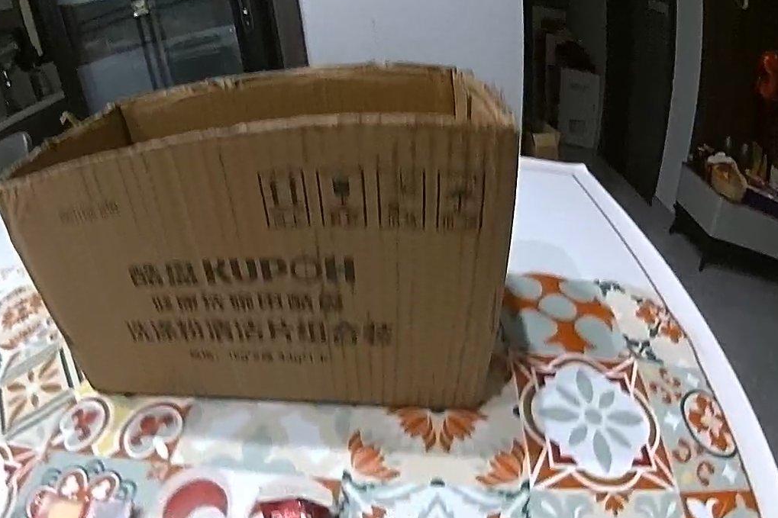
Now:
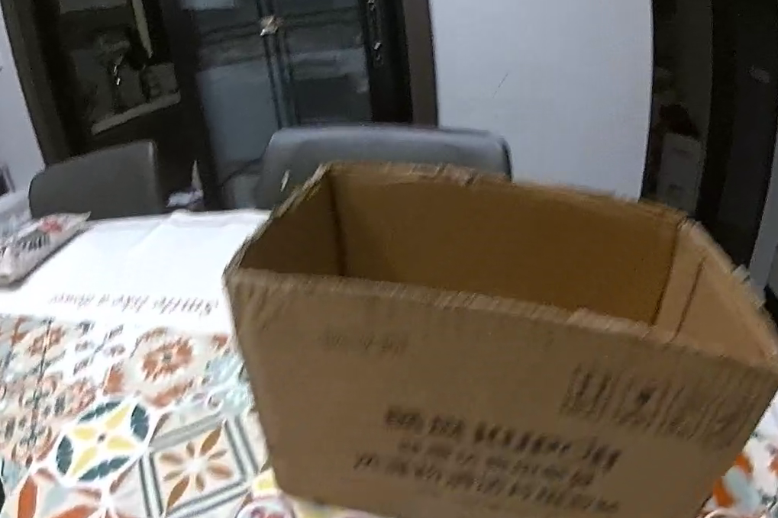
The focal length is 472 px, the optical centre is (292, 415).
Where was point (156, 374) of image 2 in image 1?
[12, 324]
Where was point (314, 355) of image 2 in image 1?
[61, 235]
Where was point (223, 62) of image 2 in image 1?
[109, 54]
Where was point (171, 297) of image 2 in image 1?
hidden
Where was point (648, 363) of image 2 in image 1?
[327, 150]
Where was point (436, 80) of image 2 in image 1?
[304, 37]
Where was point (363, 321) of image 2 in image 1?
[81, 192]
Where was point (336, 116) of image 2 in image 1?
hidden
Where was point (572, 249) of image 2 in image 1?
hidden
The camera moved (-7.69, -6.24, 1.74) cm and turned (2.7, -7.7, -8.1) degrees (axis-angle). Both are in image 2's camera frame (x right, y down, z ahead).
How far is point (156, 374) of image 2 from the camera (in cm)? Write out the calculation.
In image 1: (12, 324)
Lens distortion: too large to triangulate
Depth ~ 39.2 cm
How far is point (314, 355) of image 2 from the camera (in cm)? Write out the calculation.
In image 1: (61, 235)
Lens distortion: too large to triangulate
Depth ~ 18.6 cm
